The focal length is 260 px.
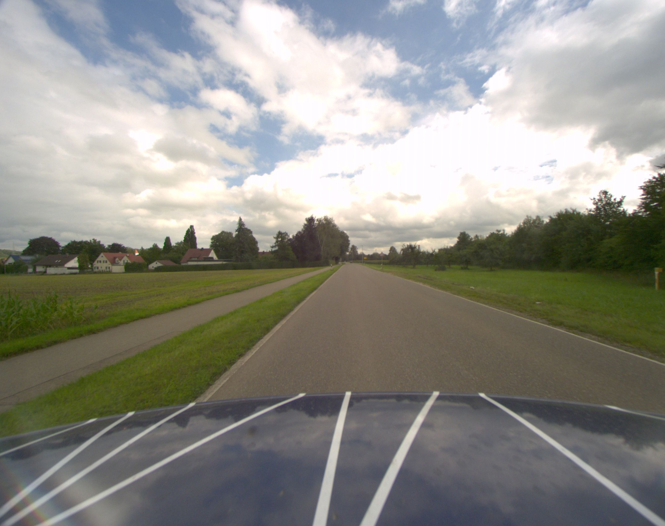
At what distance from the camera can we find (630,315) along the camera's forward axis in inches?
265

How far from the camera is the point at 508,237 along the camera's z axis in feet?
237

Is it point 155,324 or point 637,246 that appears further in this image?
point 637,246

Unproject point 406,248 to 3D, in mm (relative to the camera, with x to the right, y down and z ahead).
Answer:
(19464, -3625, 66289)

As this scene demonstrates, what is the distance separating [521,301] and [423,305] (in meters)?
4.21

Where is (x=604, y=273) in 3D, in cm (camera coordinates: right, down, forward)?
(3147, 125, 2792)

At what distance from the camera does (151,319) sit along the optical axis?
1022cm

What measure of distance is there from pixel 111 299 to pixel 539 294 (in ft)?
86.0

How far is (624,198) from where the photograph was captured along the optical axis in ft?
110

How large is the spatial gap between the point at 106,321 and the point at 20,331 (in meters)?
1.96

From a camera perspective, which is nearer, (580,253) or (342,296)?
(342,296)

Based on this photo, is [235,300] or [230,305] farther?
[235,300]

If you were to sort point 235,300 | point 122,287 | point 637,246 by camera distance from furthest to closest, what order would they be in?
point 122,287, point 637,246, point 235,300

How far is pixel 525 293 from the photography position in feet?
36.1

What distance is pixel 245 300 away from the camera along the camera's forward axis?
14.4 metres

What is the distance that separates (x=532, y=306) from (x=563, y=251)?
4421cm

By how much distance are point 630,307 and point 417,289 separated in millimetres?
8251

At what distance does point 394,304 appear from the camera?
368 inches

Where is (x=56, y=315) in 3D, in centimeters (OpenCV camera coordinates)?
(-906, 172, 924)

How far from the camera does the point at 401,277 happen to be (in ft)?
83.4

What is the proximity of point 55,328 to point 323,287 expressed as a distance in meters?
10.7

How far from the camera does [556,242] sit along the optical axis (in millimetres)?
44392

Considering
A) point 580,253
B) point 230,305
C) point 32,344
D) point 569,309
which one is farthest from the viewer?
point 580,253
